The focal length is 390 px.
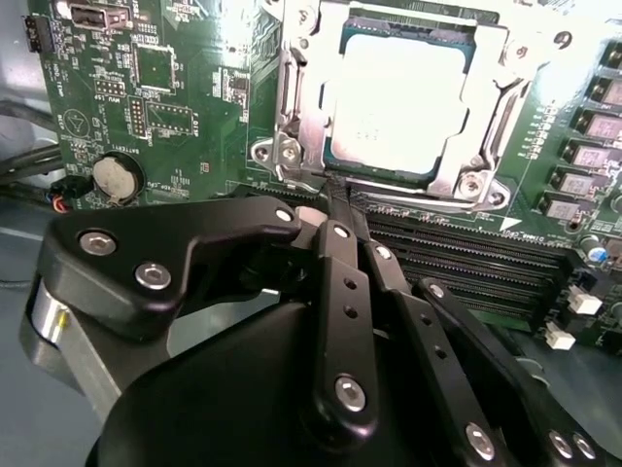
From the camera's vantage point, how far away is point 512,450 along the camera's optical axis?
7.9 cm

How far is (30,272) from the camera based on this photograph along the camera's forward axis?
176 mm

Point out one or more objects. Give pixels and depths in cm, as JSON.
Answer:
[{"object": "green motherboard", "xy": [175, 88], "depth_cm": 15.1}, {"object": "coin battery", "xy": [117, 177], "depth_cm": 17.0}, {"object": "cpu", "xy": [398, 97], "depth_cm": 13.0}]

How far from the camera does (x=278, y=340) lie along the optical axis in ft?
0.256

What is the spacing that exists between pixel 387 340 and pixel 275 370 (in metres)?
0.033

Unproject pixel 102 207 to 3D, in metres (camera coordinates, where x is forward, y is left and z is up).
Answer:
(0.192, 0.103, 0.012)

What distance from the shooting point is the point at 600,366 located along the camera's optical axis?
0.167 m

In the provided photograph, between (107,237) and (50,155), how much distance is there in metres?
0.151

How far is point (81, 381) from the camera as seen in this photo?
0.221 feet

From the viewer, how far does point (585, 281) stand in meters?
0.144

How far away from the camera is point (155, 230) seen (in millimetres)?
82

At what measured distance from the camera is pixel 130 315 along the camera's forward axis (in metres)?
0.066

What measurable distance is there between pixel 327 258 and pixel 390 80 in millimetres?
68

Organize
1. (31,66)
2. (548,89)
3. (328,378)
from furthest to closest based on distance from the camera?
1. (31,66)
2. (548,89)
3. (328,378)

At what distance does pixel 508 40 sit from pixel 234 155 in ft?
0.347

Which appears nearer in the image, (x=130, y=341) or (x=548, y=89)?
(x=130, y=341)

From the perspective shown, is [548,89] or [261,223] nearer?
[261,223]

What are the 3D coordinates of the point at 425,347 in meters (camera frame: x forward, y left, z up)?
(0.082, -0.025, -0.025)
